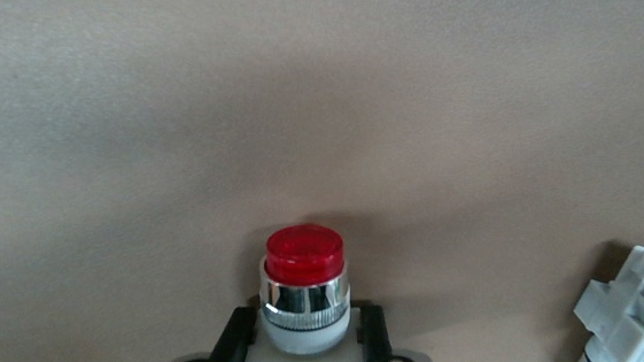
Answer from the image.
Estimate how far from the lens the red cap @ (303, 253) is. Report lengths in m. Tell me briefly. The red cap @ (303, 253) is at a depth of 0.131 meters.
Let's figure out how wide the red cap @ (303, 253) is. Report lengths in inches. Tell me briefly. To fit around the red cap @ (303, 253), the fingers should spread 0.9 inches.
